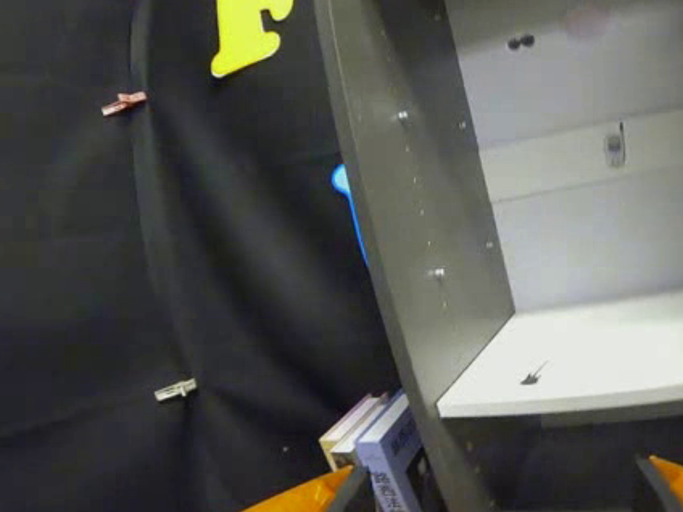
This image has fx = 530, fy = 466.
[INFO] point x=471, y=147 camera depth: 57.6 centimeters
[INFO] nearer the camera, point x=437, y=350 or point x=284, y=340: Point x=437, y=350
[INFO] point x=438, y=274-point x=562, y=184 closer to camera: Point x=438, y=274
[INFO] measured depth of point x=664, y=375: 30.7 centimeters
